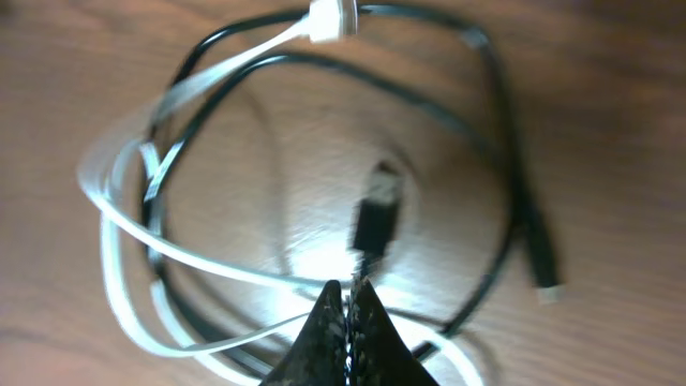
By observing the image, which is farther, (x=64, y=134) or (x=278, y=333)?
(x=64, y=134)

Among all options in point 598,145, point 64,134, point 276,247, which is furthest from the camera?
point 64,134

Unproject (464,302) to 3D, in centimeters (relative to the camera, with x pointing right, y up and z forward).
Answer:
(5.1, -4.5, 14.1)

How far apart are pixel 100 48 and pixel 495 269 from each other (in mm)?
218

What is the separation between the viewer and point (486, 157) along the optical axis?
13.4cm

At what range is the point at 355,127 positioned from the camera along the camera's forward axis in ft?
0.48

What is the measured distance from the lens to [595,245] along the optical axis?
12.7cm

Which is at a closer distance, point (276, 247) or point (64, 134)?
point (276, 247)

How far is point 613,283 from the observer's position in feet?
0.41

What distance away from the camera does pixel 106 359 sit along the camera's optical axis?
0.654 feet

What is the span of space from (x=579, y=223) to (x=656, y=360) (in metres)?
0.06

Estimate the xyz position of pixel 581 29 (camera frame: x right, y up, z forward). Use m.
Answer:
(0.085, 0.057, 0.122)

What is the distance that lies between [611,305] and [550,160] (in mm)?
58

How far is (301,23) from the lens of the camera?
14.9 cm

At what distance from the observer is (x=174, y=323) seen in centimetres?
18.3

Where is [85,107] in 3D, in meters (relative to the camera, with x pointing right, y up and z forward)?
(-0.138, 0.045, 0.186)

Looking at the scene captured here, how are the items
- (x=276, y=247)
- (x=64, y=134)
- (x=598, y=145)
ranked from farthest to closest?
(x=64, y=134), (x=276, y=247), (x=598, y=145)

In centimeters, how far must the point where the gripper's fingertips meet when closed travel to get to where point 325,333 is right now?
2.7

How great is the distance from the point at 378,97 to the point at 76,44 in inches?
6.55

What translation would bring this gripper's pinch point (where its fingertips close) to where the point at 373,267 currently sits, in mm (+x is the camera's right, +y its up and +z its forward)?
(15, 2, 55)

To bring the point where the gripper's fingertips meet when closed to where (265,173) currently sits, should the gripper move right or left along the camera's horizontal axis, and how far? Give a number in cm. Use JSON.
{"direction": "left", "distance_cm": 3.4}

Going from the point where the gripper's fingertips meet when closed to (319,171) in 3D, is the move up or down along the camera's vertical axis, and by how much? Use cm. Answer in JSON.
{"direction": "up", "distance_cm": 4.4}

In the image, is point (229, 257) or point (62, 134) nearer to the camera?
point (229, 257)

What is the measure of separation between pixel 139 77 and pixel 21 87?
3.30 inches

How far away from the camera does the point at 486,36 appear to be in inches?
5.12

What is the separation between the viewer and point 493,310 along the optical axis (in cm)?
13.8
